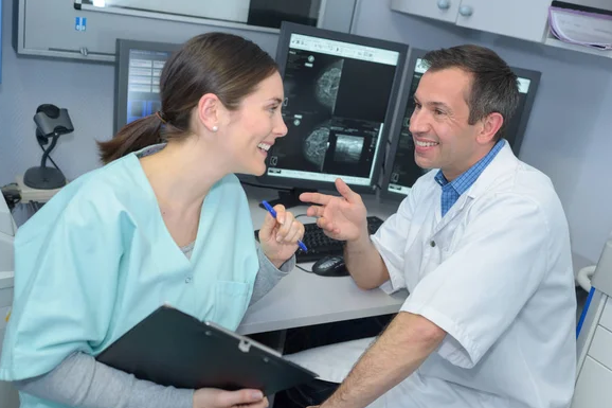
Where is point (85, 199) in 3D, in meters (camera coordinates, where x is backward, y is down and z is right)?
(-1.05, -0.01, -0.36)

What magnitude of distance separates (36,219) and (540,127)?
1.76 m

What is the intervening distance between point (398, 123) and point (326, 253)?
1.68 ft

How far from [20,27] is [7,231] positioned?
2.01 feet

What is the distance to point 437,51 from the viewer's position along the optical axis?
61.0 inches

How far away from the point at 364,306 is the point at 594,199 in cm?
99

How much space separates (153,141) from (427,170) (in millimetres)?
1005

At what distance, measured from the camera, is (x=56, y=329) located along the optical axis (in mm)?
1014

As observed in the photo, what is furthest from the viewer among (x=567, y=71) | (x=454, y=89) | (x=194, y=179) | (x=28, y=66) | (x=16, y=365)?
(x=567, y=71)

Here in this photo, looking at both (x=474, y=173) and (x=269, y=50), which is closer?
(x=474, y=173)

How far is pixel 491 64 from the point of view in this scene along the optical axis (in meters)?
1.47

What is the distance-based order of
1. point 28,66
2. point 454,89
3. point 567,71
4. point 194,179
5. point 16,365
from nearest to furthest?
point 16,365 → point 194,179 → point 454,89 → point 28,66 → point 567,71

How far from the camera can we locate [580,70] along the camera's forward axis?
2094 millimetres

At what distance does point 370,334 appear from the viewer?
203cm

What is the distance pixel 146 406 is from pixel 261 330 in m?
0.33

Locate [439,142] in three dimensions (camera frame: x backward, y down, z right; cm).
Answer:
(-150, -14, 32)

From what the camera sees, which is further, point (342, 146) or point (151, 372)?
point (342, 146)

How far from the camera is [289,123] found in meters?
1.87

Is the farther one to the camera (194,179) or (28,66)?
(28,66)

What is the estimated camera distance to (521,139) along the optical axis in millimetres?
2056

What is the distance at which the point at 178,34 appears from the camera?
6.06 feet

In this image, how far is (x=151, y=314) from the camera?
3.01 ft

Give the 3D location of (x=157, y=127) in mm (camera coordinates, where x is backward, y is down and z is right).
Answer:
(-1302, -156, -305)
